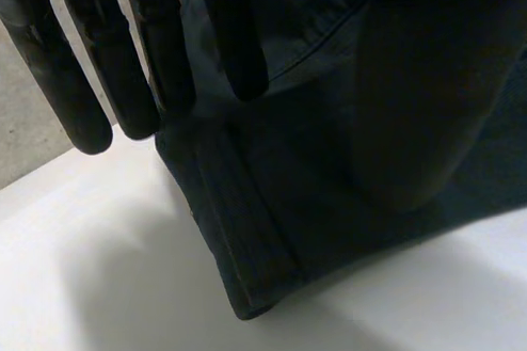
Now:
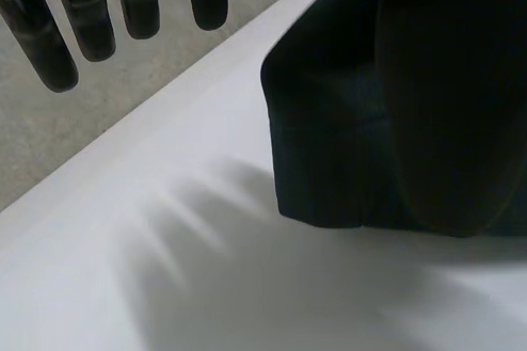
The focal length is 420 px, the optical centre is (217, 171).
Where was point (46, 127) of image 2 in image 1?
out of view
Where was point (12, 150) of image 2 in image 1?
out of view
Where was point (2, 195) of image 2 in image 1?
out of view
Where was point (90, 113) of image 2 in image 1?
out of view
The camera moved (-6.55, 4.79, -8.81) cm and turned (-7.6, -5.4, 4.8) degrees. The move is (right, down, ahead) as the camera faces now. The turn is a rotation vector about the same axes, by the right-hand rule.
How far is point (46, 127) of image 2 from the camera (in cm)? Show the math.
Match in image 1: out of view, so can't triangulate
Depth ≈ 54.3 cm
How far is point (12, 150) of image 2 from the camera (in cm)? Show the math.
Match in image 1: out of view, so can't triangulate
Depth ≈ 53.2 cm
